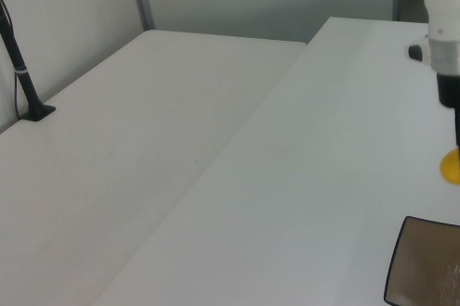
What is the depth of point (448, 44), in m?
0.731
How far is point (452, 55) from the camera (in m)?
0.737
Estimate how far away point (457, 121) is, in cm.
81.2
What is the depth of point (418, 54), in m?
0.805
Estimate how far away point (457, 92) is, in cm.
77.0
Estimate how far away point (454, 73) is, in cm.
76.4
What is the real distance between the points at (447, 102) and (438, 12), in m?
0.131
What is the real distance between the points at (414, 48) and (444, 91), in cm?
7.6
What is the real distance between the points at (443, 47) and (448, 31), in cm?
2.2
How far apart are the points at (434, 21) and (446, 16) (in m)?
0.023
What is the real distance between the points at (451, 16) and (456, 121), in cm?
16.4
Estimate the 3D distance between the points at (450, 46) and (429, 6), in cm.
5.7
